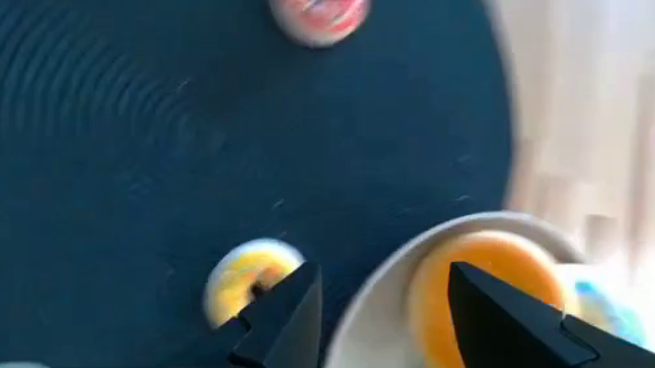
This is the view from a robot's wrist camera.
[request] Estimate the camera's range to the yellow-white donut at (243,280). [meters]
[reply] It's about 0.196 m away.
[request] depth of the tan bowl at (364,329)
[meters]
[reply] I'd say 0.210 m.
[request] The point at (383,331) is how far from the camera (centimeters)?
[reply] Somewhere near 21.6 cm.
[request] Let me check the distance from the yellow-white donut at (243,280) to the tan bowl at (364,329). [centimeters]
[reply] roughly 6.6 cm
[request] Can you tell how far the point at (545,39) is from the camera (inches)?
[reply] The camera is 10.7 in from the point at (545,39).
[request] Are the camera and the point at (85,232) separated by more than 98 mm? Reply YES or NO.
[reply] YES
